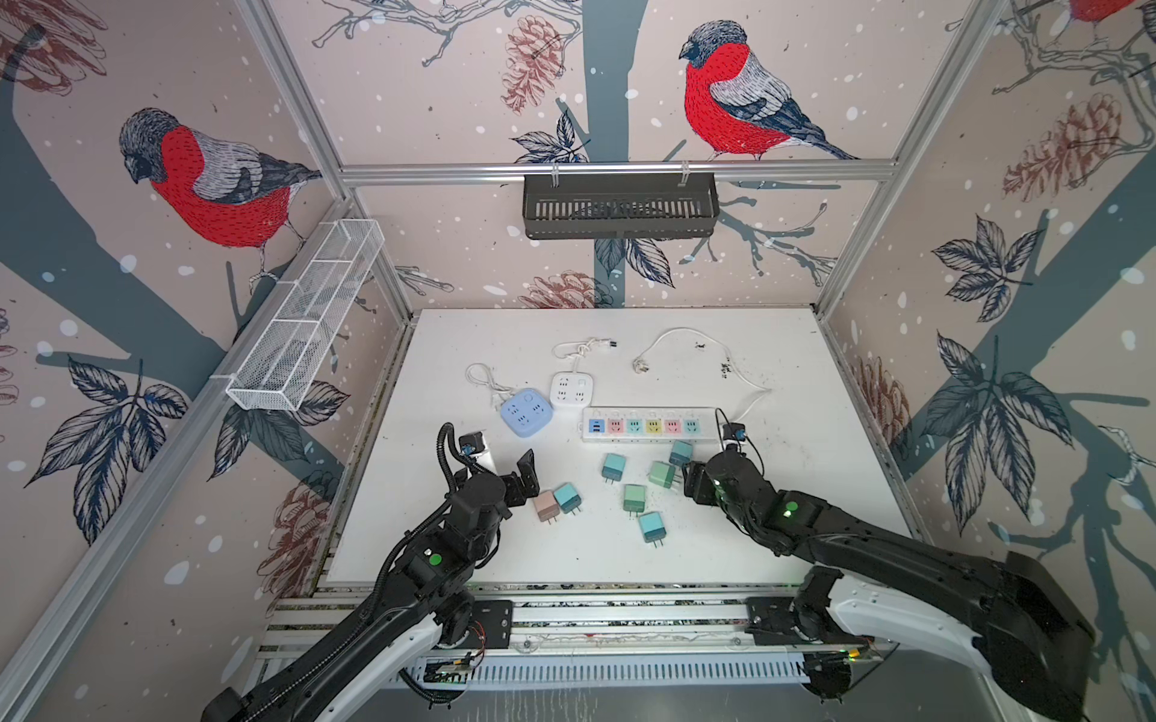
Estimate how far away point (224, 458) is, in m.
0.681
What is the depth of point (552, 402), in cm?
101.3
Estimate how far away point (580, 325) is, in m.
1.202
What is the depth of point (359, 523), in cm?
87.0
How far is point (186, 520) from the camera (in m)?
0.630
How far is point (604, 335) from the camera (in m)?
1.168
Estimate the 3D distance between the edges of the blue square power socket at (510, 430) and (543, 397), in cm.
10.4
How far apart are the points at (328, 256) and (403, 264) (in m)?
0.273
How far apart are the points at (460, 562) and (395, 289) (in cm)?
83.8
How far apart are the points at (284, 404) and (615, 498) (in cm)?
60.3
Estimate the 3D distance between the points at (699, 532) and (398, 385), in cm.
77.8
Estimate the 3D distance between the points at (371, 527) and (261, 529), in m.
0.178
